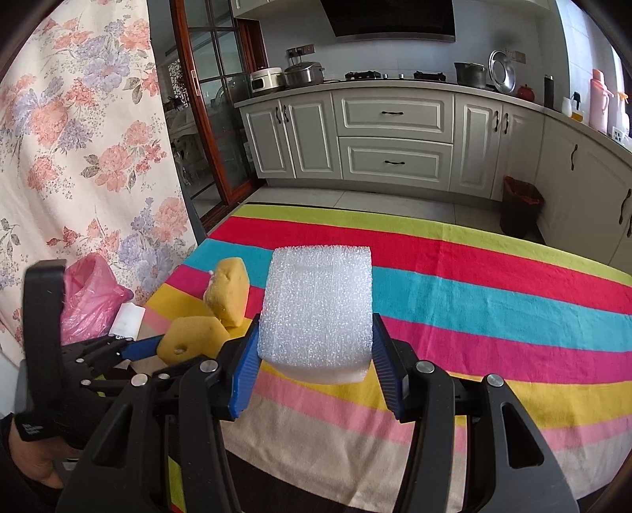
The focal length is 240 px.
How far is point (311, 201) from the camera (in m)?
1.725
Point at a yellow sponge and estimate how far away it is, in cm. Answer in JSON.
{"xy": [189, 337], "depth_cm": 19.2}
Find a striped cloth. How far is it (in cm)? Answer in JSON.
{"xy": [479, 303], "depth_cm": 21.2}
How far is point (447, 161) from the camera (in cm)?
125.2
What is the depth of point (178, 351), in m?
0.185
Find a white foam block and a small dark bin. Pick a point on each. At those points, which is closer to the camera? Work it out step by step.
White foam block: pixel (316, 314), depth ≈ 10.6 cm
Small dark bin: pixel (516, 214), depth ≈ 100.6 cm
Compare the depths: 10.6 < 100.6
Closer to the camera: white foam block
